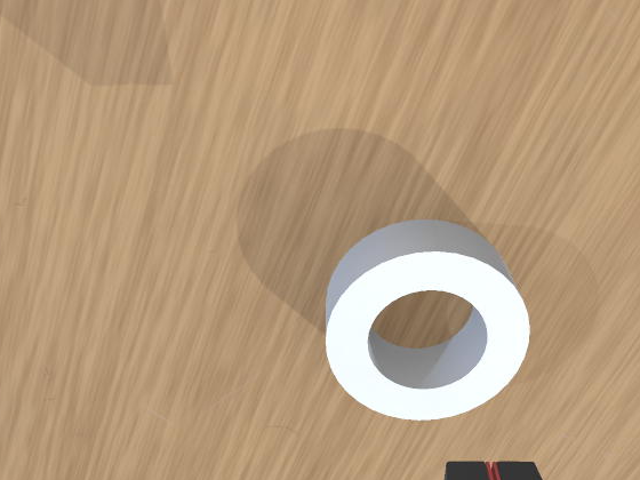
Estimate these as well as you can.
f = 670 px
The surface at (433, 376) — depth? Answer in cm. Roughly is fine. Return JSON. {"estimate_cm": 19}
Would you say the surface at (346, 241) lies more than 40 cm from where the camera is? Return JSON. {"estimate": false}
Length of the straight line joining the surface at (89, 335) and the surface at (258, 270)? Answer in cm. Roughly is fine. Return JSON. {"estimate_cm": 6}
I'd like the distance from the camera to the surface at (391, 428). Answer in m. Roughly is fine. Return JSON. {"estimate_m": 0.22}
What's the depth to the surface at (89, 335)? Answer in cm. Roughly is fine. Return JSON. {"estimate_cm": 20}
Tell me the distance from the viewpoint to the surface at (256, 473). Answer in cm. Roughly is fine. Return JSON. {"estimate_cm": 23}
